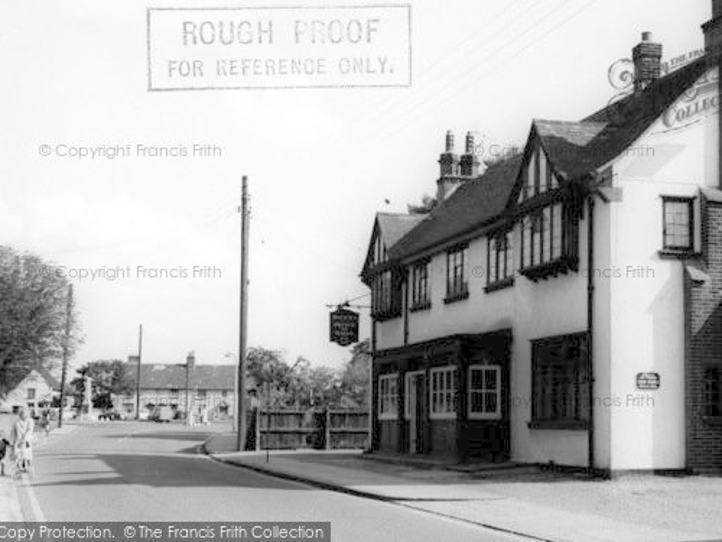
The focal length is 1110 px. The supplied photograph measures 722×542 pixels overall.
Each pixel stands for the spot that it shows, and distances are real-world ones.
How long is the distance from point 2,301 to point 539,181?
4938 cm

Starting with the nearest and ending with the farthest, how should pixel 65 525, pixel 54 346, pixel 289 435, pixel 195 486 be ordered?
pixel 65 525, pixel 195 486, pixel 289 435, pixel 54 346

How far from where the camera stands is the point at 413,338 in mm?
35236

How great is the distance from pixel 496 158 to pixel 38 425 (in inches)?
1537

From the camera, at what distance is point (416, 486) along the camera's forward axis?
22.2 meters

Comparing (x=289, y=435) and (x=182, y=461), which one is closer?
(x=182, y=461)

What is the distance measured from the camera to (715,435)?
23168 mm

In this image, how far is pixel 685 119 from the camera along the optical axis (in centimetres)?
2373

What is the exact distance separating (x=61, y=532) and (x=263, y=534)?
261 cm

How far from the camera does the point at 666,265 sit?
77.3 ft

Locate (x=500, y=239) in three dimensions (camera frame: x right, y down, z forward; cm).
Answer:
(363, -83, 2900)

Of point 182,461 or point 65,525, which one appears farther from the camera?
point 182,461

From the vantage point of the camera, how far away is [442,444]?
29.7 meters

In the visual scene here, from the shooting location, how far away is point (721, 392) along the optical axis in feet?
76.1

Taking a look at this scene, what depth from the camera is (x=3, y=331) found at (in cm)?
6726

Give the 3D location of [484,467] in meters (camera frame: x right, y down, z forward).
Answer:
(2.91, 4.63, 26.24)

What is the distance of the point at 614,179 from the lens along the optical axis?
23561 mm

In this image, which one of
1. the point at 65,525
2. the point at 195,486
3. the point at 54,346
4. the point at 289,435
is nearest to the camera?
the point at 65,525

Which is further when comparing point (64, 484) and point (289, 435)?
point (289, 435)

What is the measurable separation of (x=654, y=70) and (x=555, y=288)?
624 cm

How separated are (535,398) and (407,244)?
10943mm

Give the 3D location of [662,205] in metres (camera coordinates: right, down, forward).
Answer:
(6.44, -1.39, 23.77)

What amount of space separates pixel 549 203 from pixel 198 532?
13872 mm
